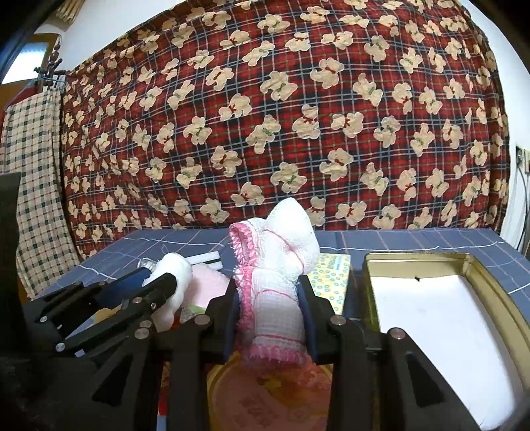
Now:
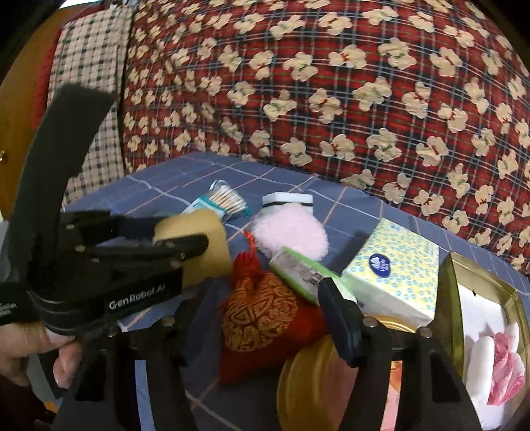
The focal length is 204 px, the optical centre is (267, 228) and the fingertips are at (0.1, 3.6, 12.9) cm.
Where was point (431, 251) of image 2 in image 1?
[337, 265]
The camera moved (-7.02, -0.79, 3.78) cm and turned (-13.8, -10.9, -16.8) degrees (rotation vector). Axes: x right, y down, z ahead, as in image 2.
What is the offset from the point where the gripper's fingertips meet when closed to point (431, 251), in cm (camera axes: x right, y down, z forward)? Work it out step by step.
Match in image 1: (337, 265)
Lens distortion: too large to triangulate
Depth by eye ~ 17.2 cm
Right of the camera ~ 18.3 cm
Down from the camera ~ 2.6 cm
Offset = (right, down, depth) - fingertips = (18.3, 2.6, 17.2) - (0.1, 3.6, 12.9) = (18.2, -1.0, 4.3) cm
Would the fingertips close on that exact spot? no
